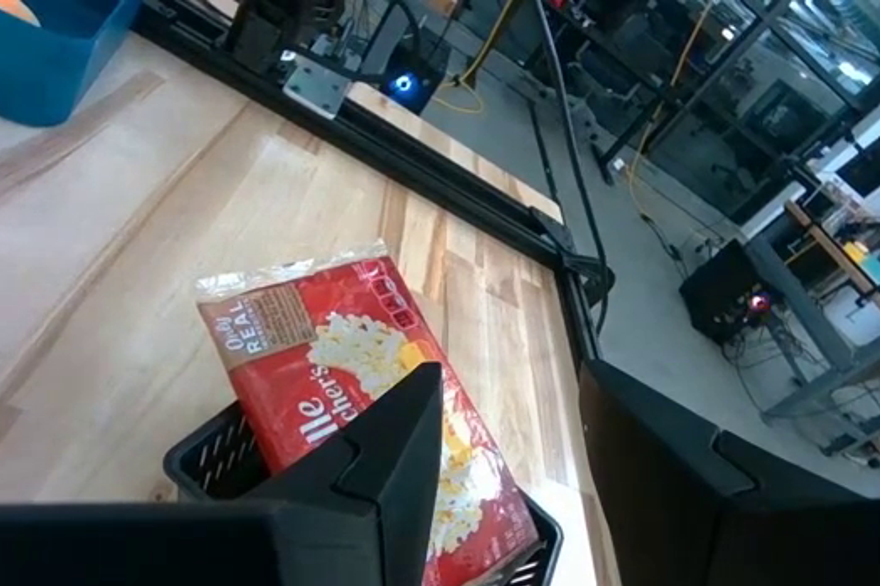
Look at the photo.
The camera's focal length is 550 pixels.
(1) Would the gripper's fingertips be short of the popcorn bag at pixel (319, 333) after a 8 in push forward?
Options: Yes | No
Solution: No
(2) How should the gripper move sideways to line up with the popcorn bag at pixel (319, 333): to the left or to the right?
Options: right | left
Solution: left
(3) Would the basket at pixel (215, 467) be close enough for the gripper if its fingertips can move just 8 in?
Options: No | Yes
Solution: Yes
(4) Picture-wise, is the basket at pixel (215, 467) up or down from the popcorn bag at pixel (319, 333)?
Options: up | down
Solution: down
